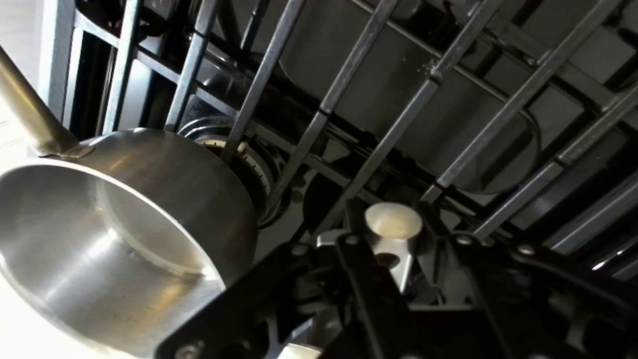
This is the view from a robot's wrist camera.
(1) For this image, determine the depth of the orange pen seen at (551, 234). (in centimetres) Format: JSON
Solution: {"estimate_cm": null}
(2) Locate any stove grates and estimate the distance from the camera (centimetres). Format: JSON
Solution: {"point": [357, 57], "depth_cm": 23.9}
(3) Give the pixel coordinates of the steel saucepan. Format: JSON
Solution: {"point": [149, 219]}
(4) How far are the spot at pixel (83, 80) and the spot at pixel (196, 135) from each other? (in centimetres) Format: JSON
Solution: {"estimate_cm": 10.3}
